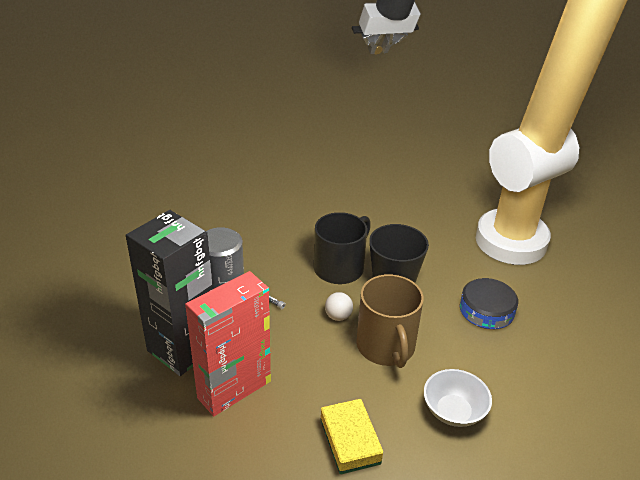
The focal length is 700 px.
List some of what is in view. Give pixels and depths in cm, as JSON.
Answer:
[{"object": "mug", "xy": [386, 330], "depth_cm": 94.9}]

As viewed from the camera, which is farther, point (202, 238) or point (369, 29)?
point (369, 29)

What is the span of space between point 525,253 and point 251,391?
0.516m

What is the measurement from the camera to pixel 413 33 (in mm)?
1936

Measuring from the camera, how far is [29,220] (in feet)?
4.035

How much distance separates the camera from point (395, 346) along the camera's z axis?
968mm

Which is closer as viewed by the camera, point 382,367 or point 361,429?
point 361,429

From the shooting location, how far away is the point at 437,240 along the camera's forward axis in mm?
1220

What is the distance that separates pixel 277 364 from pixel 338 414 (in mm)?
137

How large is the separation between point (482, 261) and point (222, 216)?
464 mm

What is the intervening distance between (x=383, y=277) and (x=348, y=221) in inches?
6.79

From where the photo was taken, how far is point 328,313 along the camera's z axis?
1043mm

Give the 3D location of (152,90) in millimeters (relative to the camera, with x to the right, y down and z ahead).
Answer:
(-391, -349, 1626)

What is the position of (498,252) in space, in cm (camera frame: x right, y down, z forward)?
(29.9, 2.1, 116.7)

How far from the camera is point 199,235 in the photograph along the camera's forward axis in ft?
2.851

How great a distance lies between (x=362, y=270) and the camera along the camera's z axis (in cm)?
113.9

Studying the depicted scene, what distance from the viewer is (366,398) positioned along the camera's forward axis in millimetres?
947

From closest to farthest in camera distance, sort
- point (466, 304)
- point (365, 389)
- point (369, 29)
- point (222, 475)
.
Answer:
point (222, 475), point (365, 389), point (466, 304), point (369, 29)
